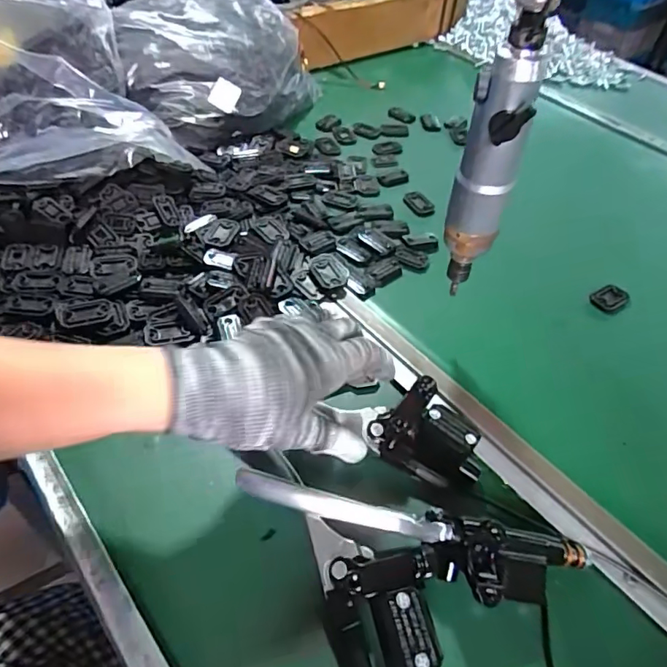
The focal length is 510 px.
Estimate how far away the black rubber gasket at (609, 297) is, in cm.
53.9
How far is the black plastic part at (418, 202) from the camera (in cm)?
62.2
